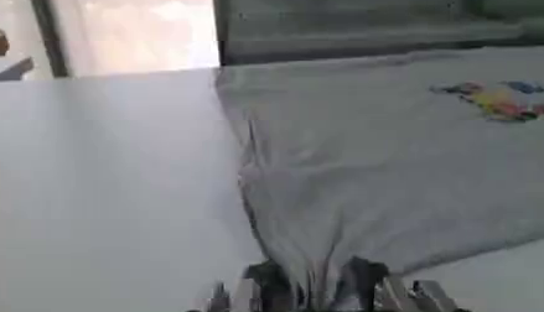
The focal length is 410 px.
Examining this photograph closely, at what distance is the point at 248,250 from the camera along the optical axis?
24.7cm

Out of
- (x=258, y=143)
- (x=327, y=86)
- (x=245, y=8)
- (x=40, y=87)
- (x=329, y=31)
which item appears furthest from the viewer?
(x=245, y=8)

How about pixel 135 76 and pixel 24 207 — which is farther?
pixel 135 76

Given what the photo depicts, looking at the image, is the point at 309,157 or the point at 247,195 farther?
the point at 309,157

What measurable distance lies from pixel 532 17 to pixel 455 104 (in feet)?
3.35

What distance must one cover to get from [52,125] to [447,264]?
423 mm

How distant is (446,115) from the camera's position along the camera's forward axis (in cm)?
42.3

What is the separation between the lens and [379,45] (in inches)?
47.26

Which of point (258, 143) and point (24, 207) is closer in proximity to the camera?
point (24, 207)

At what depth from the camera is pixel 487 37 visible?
4.015 ft

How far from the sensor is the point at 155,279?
0.23m

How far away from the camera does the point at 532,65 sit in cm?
58.8

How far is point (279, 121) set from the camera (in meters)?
0.43

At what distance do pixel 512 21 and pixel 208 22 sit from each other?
110.6cm

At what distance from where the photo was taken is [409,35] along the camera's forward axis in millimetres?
1188

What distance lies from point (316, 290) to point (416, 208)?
109mm

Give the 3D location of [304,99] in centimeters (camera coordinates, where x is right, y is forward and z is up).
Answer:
(3.9, 49.1, 6.7)

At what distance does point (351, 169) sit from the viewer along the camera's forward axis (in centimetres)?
32.0

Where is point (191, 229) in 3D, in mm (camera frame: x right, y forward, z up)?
(-53, 271, -49)

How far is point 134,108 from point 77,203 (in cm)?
21.1

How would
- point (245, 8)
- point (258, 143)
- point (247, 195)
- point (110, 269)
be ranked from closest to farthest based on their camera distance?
point (110, 269)
point (247, 195)
point (258, 143)
point (245, 8)

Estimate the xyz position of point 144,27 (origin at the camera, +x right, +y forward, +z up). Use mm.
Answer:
(-513, 1698, 517)

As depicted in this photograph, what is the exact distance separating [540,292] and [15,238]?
316 millimetres
